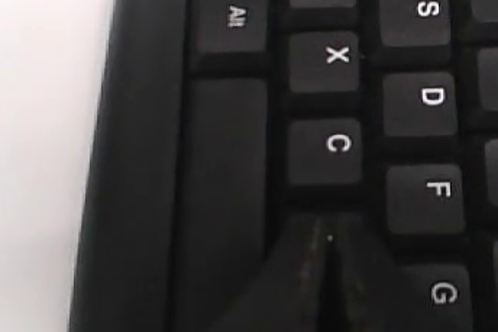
Question: The keyboard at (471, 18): lateral and vertical shift needed to align the TCP?
Answer: 3.0cm right / 4.0cm up

Question: Does the TCP fall short of the keyboard after 9cm along its heading? Return a boolean.
Answer: false

